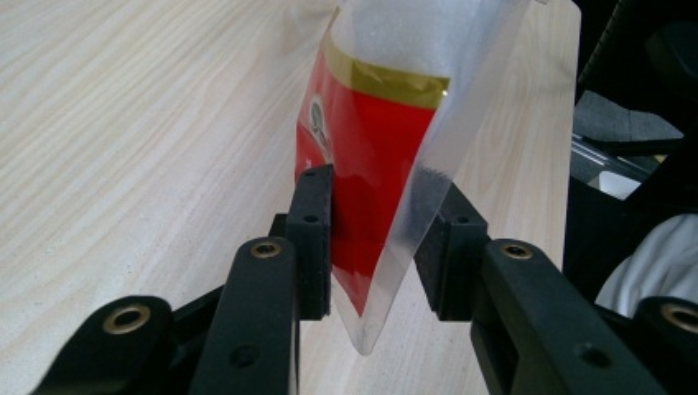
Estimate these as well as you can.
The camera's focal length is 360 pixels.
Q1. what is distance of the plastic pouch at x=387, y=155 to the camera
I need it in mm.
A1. approx. 84 mm

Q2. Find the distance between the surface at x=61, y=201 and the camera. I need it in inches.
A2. approx. 7.4 in

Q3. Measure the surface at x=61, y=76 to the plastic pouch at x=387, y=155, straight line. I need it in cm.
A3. approx. 24.6 cm

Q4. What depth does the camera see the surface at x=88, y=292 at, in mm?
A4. approx. 170 mm

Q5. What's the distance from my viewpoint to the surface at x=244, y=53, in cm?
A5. approx. 26.9 cm

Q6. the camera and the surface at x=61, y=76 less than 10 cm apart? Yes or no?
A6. no

